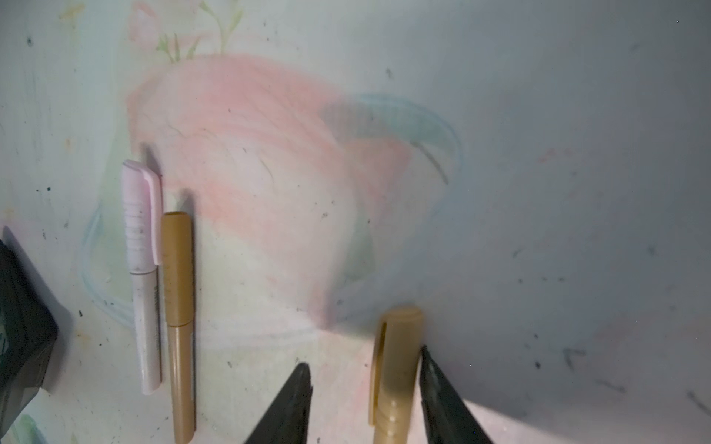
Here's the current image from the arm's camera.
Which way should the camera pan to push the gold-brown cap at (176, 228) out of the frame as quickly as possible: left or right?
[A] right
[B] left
A
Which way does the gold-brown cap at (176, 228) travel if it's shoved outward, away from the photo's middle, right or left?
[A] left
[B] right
A
